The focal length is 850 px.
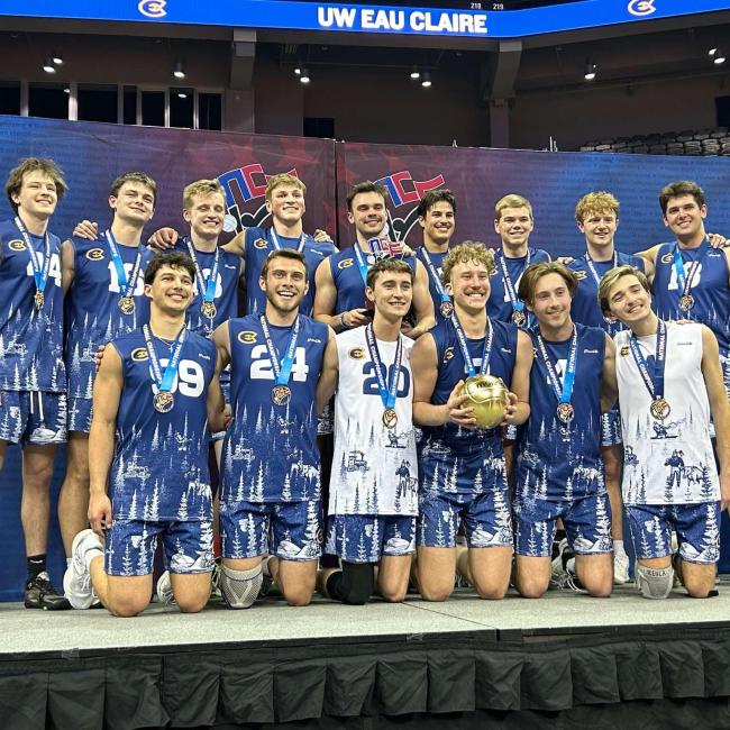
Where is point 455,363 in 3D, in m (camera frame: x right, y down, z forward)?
(0.50, -0.01, 4.70)

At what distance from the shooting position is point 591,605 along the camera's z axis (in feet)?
13.5

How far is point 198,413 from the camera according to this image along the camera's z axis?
4.21 meters

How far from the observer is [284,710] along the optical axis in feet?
10.1

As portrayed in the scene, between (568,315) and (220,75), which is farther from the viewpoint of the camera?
(220,75)

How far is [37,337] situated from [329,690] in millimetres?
2683

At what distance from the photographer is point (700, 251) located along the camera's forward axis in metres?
5.67

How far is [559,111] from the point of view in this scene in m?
17.7

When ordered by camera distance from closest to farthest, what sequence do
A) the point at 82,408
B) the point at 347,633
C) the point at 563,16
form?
the point at 347,633 → the point at 82,408 → the point at 563,16

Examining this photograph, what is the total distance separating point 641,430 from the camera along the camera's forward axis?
15.2 feet

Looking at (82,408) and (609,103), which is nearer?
(82,408)

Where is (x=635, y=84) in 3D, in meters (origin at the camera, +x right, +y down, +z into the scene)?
(5.60, -5.81, 17.56)

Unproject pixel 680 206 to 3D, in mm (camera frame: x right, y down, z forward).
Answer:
(2066, -1042, 5555)

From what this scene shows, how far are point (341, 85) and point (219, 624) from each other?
50.8ft

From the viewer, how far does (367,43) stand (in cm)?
1562

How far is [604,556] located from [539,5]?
47.5ft

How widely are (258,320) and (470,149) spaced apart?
2714mm

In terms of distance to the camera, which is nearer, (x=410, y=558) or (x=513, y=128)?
(x=410, y=558)

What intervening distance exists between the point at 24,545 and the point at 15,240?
6.44 feet

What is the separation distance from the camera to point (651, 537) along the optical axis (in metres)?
4.56

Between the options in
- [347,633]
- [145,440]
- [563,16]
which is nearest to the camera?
[347,633]

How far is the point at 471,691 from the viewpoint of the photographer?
320 centimetres

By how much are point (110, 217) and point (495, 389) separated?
10.1ft
